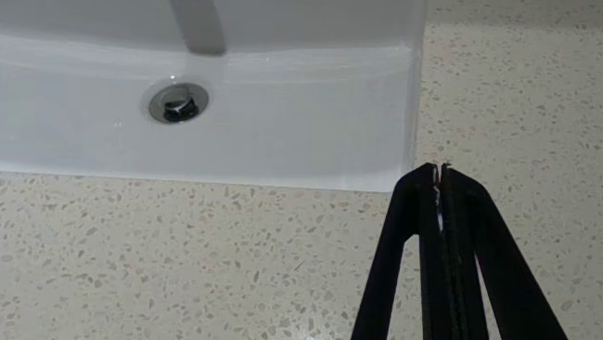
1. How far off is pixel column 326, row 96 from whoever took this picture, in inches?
Depth: 21.8 inches.
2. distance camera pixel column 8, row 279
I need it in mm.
The depth is 281 millimeters.
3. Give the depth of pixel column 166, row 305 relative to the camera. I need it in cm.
About 25.7 centimeters.
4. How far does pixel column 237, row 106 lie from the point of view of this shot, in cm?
Estimated at 57.6 centimeters.
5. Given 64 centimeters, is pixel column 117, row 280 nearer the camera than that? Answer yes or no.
Yes
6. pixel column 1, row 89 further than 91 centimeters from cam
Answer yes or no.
No
